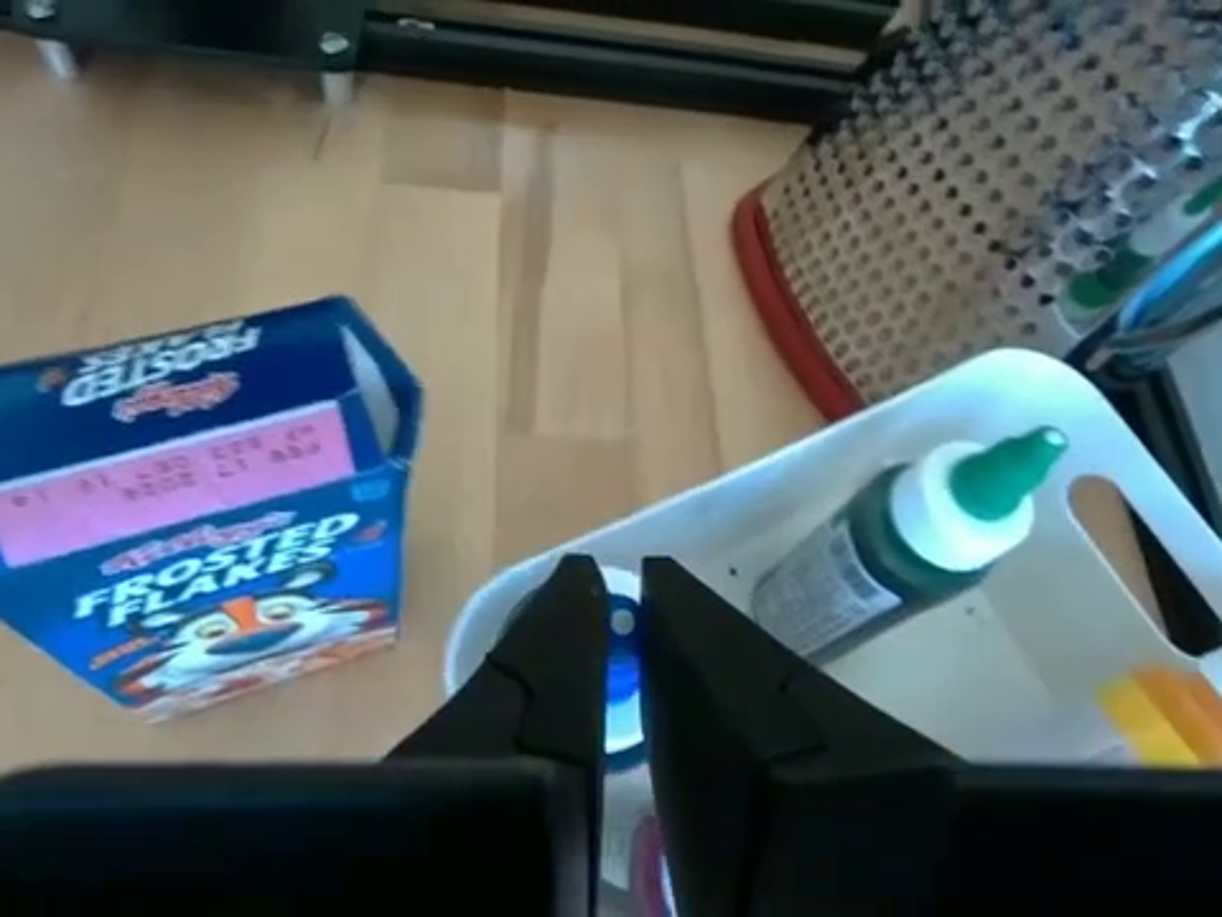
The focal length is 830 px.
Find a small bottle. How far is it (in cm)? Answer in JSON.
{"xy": [933, 523], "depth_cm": 18.7}
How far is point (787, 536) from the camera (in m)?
0.280
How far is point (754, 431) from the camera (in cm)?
30.2
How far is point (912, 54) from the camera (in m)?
0.261
